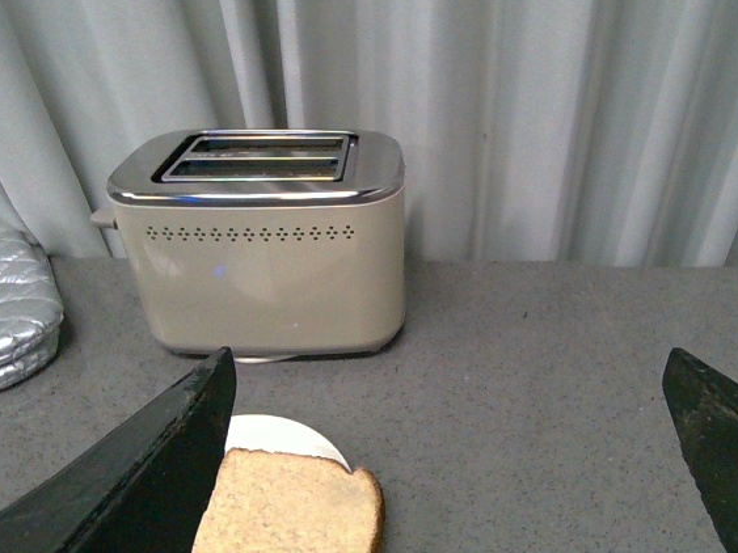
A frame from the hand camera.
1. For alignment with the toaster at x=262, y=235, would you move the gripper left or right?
Left.
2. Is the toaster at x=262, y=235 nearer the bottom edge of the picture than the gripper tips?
No.
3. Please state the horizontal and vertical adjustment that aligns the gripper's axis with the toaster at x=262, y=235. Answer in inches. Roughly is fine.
Left: 5in; down: 5in.
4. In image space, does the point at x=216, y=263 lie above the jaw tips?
Yes.
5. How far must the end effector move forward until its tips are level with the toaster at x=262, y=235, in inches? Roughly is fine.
~12in.
